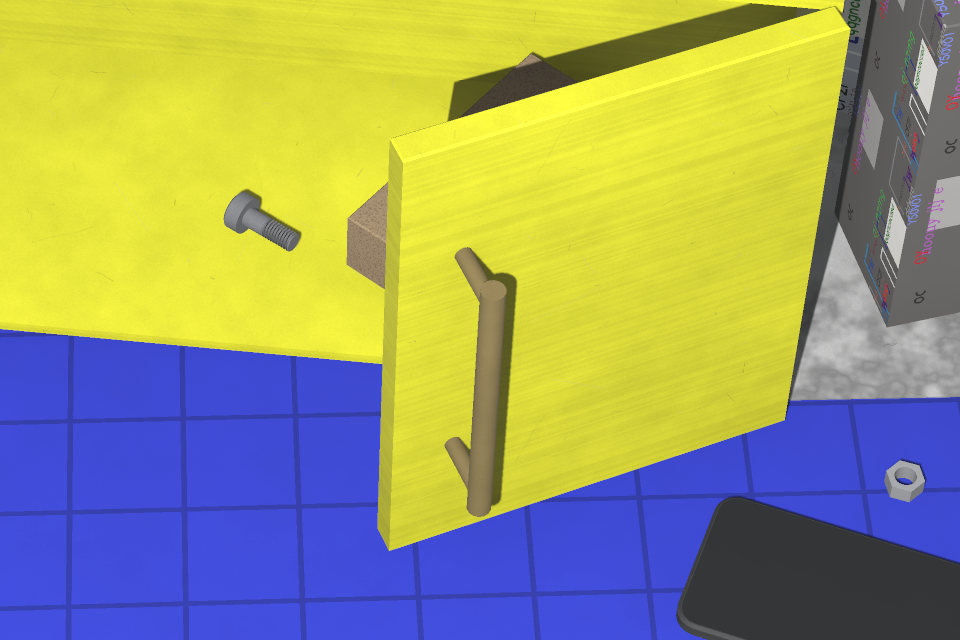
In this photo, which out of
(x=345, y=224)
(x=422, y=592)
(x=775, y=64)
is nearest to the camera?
(x=775, y=64)

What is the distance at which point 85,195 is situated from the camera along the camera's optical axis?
1843 mm

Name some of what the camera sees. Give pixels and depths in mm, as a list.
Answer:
- nut (906, 473): 1759 mm

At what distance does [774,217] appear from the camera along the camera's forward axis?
64.89 inches

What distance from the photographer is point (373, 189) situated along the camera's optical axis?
6.079ft

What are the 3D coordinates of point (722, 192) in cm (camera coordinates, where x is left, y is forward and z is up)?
(-10.4, 161.8, 5.5)

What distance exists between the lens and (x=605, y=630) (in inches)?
67.01

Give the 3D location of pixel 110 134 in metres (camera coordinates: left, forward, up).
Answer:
(0.182, 1.869, 0.092)

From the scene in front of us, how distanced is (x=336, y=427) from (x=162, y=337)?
0.314 feet

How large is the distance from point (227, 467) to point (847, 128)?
14.69 inches

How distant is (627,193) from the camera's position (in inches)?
62.61

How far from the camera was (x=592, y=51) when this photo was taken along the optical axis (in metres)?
1.876

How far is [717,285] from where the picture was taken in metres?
1.669

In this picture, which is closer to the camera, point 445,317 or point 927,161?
point 445,317

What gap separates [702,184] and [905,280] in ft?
0.709

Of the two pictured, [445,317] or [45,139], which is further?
[45,139]

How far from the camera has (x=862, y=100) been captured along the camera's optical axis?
1785mm

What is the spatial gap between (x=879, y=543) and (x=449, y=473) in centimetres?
20.2
